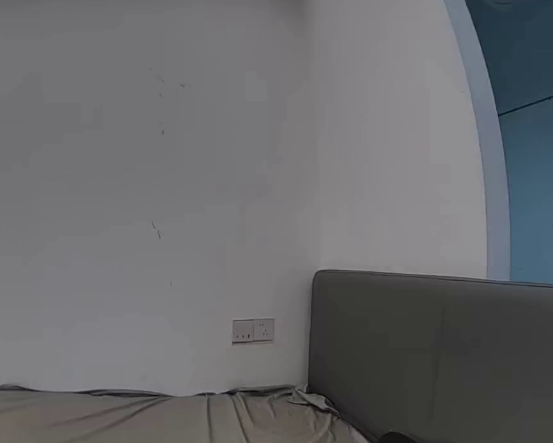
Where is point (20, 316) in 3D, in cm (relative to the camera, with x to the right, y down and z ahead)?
(-93.8, 34.4, 107.2)

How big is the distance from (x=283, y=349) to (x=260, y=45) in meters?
1.332

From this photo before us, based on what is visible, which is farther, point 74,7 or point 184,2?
point 184,2

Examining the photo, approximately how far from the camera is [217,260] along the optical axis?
1.383 m

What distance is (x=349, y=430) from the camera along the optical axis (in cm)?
105.5

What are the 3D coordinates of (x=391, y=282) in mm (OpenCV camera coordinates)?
(338, 163, 1023)

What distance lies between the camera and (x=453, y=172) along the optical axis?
0.899 meters

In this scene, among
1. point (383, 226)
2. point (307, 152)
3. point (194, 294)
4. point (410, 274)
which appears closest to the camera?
point (410, 274)

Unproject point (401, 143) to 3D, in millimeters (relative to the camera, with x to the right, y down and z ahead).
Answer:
(393, -241, 1093)

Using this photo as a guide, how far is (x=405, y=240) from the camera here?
1.075 m

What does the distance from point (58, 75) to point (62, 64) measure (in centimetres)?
5.4

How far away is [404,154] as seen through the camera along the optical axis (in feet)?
3.557

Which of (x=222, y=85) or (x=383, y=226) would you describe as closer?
(x=383, y=226)

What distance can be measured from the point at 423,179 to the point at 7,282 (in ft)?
4.742

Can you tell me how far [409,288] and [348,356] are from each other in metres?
0.376

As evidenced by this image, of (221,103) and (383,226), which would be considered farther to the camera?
(221,103)

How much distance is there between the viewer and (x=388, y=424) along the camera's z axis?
0.919 meters

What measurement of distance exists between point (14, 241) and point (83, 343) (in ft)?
1.557

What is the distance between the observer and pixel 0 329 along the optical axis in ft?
3.392

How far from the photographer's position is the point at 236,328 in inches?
54.67

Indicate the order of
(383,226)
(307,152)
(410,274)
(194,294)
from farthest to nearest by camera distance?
(307,152), (194,294), (383,226), (410,274)

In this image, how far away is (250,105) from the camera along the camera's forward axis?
1.505 metres

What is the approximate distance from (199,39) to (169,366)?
1377 mm
